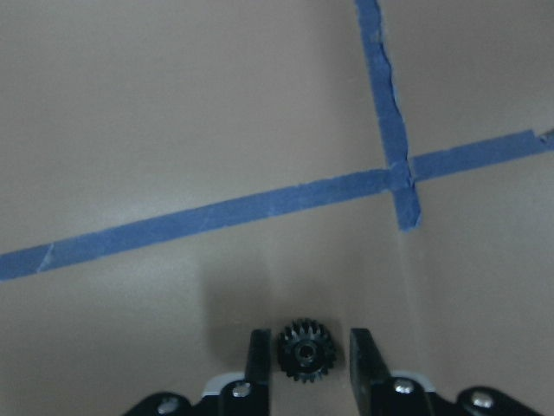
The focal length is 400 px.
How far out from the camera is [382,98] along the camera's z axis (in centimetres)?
15.4

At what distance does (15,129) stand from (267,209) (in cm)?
9.9

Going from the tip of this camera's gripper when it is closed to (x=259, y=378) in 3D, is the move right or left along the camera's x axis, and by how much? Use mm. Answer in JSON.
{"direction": "left", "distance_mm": 18}

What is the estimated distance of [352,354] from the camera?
152mm

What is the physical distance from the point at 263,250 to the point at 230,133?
0.046 meters

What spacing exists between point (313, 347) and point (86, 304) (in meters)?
0.089

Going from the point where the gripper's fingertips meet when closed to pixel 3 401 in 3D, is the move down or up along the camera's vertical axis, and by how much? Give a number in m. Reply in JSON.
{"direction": "down", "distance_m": 0.018}

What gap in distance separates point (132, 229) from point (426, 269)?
4.57 inches

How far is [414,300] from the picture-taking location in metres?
0.160

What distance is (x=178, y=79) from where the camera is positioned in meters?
0.151

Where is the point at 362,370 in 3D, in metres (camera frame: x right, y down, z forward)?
(0.027, 0.053, 0.131)

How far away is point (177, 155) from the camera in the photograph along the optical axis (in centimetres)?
15.3

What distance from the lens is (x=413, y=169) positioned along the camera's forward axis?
0.156m

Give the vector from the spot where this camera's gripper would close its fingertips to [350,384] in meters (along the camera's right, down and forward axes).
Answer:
(0.016, 0.013, 0.001)

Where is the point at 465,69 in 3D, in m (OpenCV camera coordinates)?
(0.072, -0.054, 0.155)

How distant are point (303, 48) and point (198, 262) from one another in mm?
91

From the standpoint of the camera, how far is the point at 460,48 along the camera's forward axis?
0.154m

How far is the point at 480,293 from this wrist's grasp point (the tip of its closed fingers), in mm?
73

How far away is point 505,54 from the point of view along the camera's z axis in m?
0.155

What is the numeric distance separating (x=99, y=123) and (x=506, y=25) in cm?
16.0

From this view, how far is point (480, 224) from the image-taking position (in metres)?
0.159

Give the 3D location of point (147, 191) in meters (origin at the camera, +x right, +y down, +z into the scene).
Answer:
(-0.050, -0.007, 0.153)
